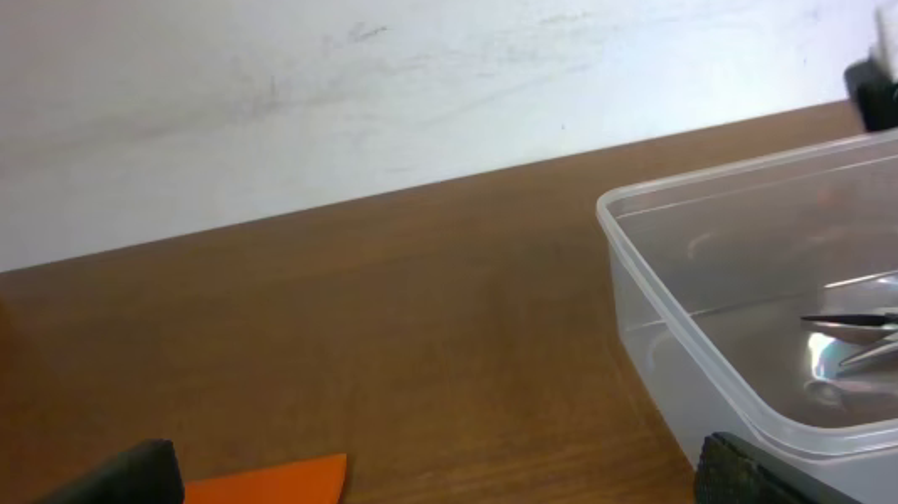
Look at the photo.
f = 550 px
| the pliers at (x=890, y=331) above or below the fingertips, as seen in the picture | Above. |
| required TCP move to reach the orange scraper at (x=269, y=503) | Left by 9.1 cm; down by 16.3 cm; forward by 13.2 cm. |
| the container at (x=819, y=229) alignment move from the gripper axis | Right by 22.8 cm; down by 4.9 cm. |
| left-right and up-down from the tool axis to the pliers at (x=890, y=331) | Right by 25.7 cm; down by 9.5 cm. |
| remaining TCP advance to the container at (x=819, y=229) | 23.5 cm. |
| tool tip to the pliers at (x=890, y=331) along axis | 19.3 cm. |
